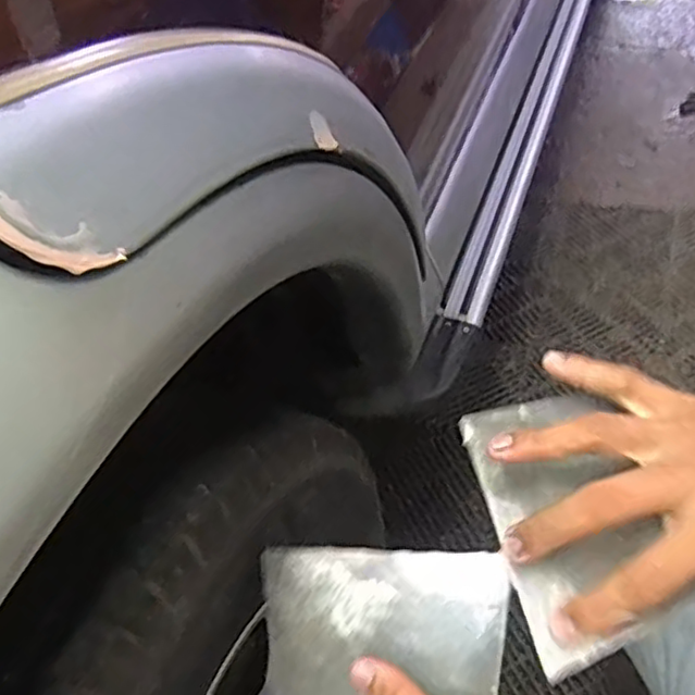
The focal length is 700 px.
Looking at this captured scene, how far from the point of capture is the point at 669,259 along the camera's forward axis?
1.30m

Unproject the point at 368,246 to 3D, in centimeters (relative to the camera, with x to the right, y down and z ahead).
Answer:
(1.4, -7.0, 48.2)

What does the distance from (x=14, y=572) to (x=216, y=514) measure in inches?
8.09

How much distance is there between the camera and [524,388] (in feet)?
3.76

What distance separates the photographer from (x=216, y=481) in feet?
1.45

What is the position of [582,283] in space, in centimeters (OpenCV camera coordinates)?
(43.2, -11.8, 129.2)

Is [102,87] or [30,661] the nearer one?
[102,87]

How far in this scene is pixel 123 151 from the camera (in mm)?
230

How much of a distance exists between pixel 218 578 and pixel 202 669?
0.05 metres

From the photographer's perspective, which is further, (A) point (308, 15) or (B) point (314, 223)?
(A) point (308, 15)

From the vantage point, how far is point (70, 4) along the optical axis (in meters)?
1.53

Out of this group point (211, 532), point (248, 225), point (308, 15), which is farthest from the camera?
point (308, 15)

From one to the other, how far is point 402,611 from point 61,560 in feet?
0.63

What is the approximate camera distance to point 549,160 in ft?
5.03

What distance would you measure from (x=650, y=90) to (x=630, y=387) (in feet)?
5.21

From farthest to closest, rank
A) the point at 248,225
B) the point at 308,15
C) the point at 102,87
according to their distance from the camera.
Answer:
the point at 308,15
the point at 248,225
the point at 102,87

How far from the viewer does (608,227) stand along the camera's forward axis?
1374 millimetres

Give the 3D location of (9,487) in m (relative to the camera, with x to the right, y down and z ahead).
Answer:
(-0.117, 0.049, 0.238)

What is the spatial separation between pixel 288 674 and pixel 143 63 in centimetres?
32.7

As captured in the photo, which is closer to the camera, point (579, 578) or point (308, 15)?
point (579, 578)

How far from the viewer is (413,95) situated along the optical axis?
194.0cm

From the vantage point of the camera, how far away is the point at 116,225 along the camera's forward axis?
0.736 ft

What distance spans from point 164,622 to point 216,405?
0.526 feet
